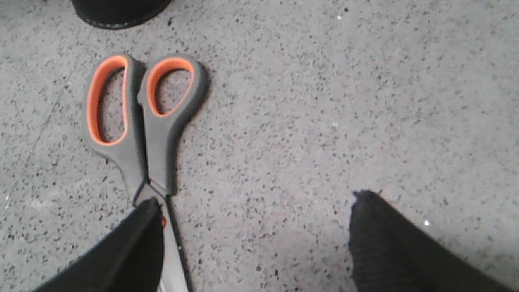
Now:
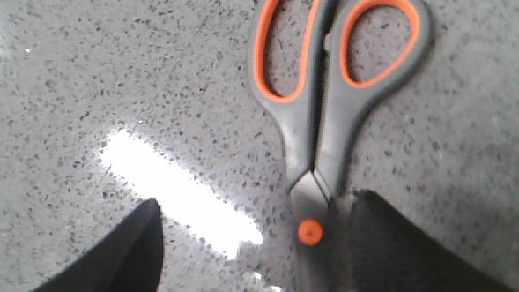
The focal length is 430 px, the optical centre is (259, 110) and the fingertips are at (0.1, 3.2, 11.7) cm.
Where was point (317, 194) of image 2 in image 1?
[156, 196]
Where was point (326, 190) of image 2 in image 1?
[162, 191]
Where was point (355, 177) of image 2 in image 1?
[182, 178]
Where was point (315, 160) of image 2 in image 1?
[149, 174]
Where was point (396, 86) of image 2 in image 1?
[192, 109]
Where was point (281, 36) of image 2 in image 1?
[109, 109]
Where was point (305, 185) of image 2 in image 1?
[145, 193]
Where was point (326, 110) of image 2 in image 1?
[147, 138]
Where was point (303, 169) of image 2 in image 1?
[141, 183]
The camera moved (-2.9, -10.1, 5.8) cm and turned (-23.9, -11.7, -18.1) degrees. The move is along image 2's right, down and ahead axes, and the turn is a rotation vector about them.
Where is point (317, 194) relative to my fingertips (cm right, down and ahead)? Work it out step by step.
Match in image 1: (156, 196)
Lens distortion: small
With the camera's turn undone = (156, 196) rotated by (23.9, 11.7, 18.1) degrees = (252, -6)
Parallax in y = -6 - 194 = -200 px
Pixels from centre = -6 - 110 = -116 px
Depth = (focal length × move down - pixels from centre × move ahead) / parallax = (430 × (-10.1) - (-116) × 5.8) / (-200) = (-4343 - (-672.8)) / (-200) = -3670.2 / (-200) = 18.4 cm
Right of the camera = (x - centre x) × depth / focal length = (317 - 259) × 18.4 / 430 = 2.5 cm
Down from the camera = (y - centre y) × depth / focal length = (194 - 110) × 18.4 / 430 = 3.6 cm
From the fingertips = (right, down, depth) - fingertips = (2.5, 3.6, 18.4) - (0.1, 3.2, 11.7) = (2.4, 0.4, 6.7) cm
Is that point where the fingertips would close? no
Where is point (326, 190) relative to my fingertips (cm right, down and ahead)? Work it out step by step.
Match in image 1: (162, 191)
Lens distortion: small
With the camera's turn undone = (162, 191) rotated by (23.9, 11.7, 18.1) degrees = (259, -9)
Parallax in y = -9 - 190 = -199 px
Pixels from centre = -9 - 110 = -119 px
Depth = (focal length × move down - pixels from centre × move ahead) / parallax = (430 × (-10.1) - (-119) × 5.8) / (-199) = (-4343 - (-690.2)) / (-199) = -3652.8 / (-199) = 18.4 cm
Right of the camera = (x - centre x) × depth / focal length = (326 - 259) × 18.4 / 430 = 2.9 cm
Down from the camera = (y - centre y) × depth / focal length = (190 - 110) × 18.4 / 430 = 3.4 cm
From the fingertips = (right, down, depth) - fingertips = (2.9, 3.4, 18.4) - (0.1, 3.2, 11.7) = (2.8, 0.2, 6.7) cm
Is that point where the fingertips would close? no
